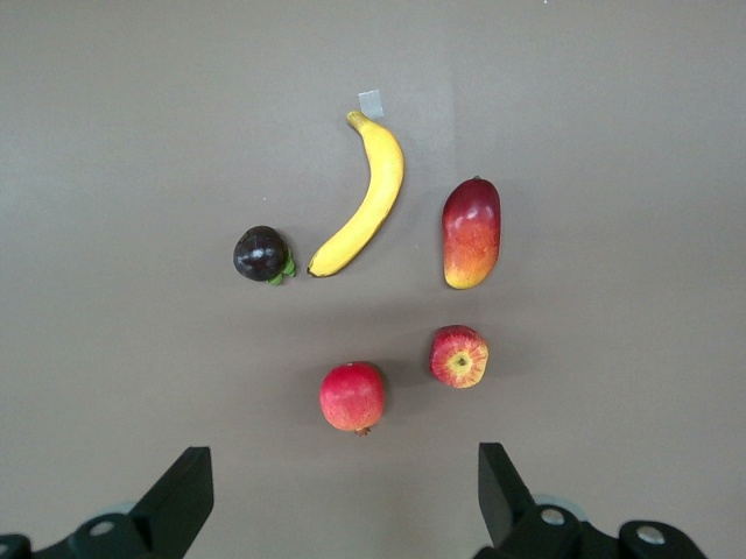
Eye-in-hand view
[request] Working up from the photo's lower edge, would the apple at 461,355 be met sooner than the banana at 363,210?
[reply] Yes.
[request] Would shifting the gripper slightly rightward, as seen by the camera, bring it nearer to the apple at 461,355?
[reply] Yes.
